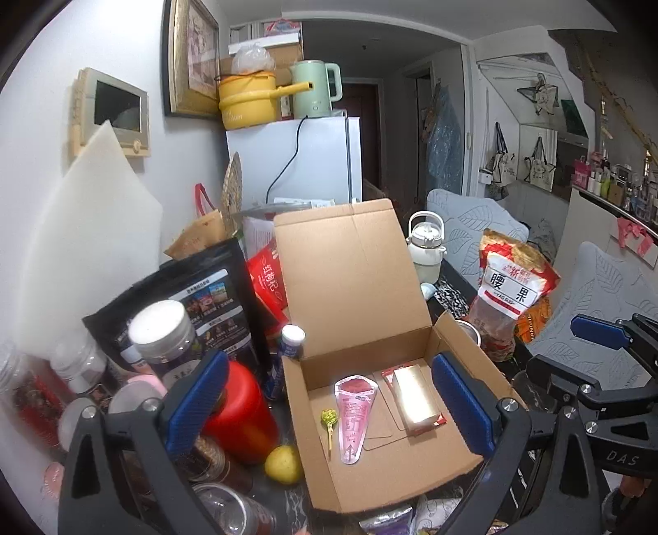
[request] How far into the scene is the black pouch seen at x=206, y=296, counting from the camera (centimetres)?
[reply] 29.3 centimetres
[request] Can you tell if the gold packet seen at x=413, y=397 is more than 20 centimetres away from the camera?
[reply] Yes
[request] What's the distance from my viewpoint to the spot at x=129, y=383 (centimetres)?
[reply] 15.4 centimetres
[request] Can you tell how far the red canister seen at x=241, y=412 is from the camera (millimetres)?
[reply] 236 millimetres
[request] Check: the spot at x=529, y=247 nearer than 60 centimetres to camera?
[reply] Yes
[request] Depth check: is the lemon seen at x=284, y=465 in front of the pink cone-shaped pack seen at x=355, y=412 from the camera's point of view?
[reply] Yes
